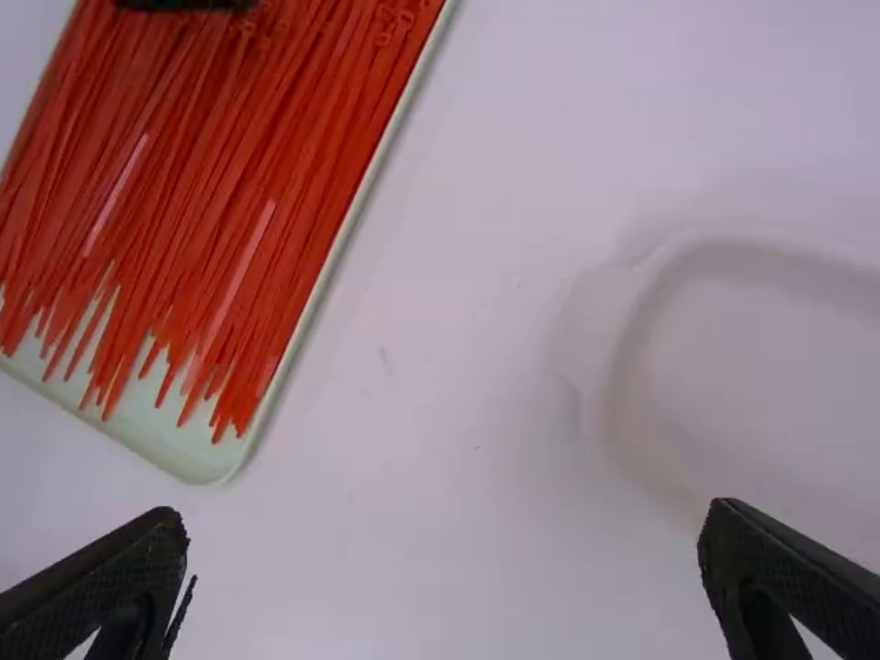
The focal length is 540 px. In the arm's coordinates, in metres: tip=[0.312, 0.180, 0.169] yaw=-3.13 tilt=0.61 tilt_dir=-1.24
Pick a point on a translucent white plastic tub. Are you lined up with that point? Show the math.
Translucent white plastic tub: pixel (743, 358)
Where the gripper would land if lowered straight down: (528, 447)
Offset right in the image ~ 0.110 m
Offset up in the image ~ 0.045 m
Image right, in the arm's axes = (cos(yaw), sin(yaw)) = (cos(-3.13), sin(-3.13)) = (-1.000, -0.012)
Image up, in the arm's axes = (-sin(yaw), cos(yaw)) = (0.012, -1.000)
Move = offset right * image right + offset up * image up = 0.110 * (-1.000, -0.012) + 0.045 * (0.012, -1.000) = (-0.109, -0.046) m
Target = tip + move = (0.312, 0.180) + (-0.109, -0.046) = (0.203, 0.134) m
Length of the move = sqrt((-0.109)**2 + (-0.046)**2) = 0.118 m
Lined up (within 0.02 m)? 0.118 >= 0.02, so no
